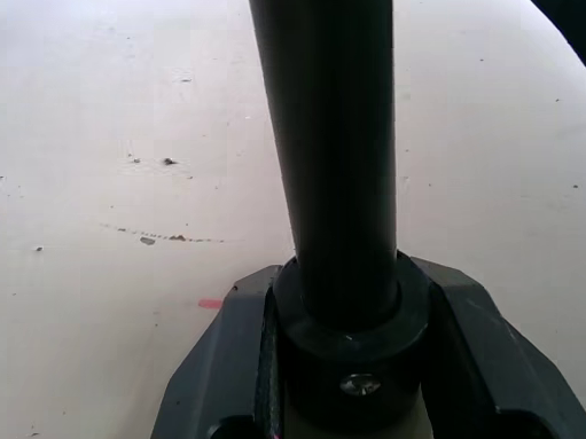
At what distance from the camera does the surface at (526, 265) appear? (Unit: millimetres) Roughly 115 mm.
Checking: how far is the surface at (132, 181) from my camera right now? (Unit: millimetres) 141 mm, roughly.
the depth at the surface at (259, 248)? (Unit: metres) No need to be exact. It's roughly 0.12 m from the lens.
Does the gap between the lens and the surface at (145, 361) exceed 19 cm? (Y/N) N.
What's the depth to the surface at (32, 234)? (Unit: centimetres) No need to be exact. Depth: 13 cm.
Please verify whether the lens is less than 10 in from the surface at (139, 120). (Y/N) Y.
